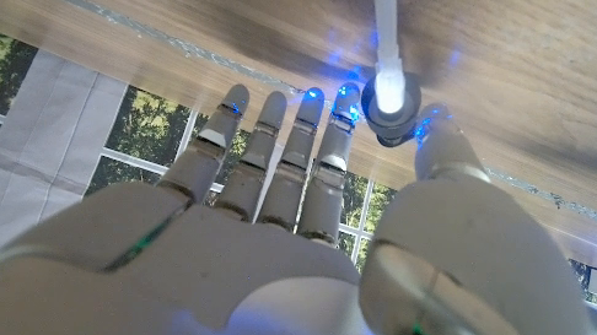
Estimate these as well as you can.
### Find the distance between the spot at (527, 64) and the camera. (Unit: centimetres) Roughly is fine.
10 cm

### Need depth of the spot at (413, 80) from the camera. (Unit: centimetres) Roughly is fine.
13 cm

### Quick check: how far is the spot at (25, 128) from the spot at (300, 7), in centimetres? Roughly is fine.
53 cm

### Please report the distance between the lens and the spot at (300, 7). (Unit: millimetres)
125 mm

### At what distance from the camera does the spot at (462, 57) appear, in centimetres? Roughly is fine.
11 cm

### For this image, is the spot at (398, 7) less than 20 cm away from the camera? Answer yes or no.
yes

